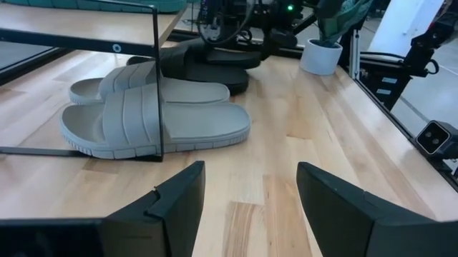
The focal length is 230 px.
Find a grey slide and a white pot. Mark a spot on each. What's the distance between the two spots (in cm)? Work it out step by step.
Grey slide: at (110, 129), depth ≈ 28.5 cm
White pot: at (320, 57), depth ≈ 57.6 cm
Offset in the image plane ≈ 41.3 cm
Depth offset = 57.6 − 28.5 = 29.1 cm
Distance = √(offset in the image plane² + depth offset²) = √(41.3² + 29.1²) = 50.5 cm
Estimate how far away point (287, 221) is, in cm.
22.9
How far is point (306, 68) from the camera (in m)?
0.595
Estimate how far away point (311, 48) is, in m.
0.577
